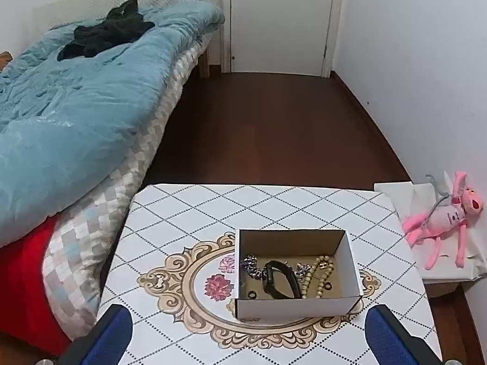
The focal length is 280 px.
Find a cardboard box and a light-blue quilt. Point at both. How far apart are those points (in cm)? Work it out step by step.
Cardboard box: pixel (294, 246), depth ≈ 46.9 cm
Light-blue quilt: pixel (47, 127), depth ≈ 46.3 cm
Difference in the image plane ≈ 55.0 cm
Depth difference = 46.9 − 46.3 = 0.6 cm
Straight-line distance = √(difference in the image plane² + depth difference²) = √(55.0² + 0.6²) = 55.0 cm
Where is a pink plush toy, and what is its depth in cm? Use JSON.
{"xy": [443, 219], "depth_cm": 80.3}
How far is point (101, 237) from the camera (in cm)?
51.7
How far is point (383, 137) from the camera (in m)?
1.458
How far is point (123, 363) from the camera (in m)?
0.356
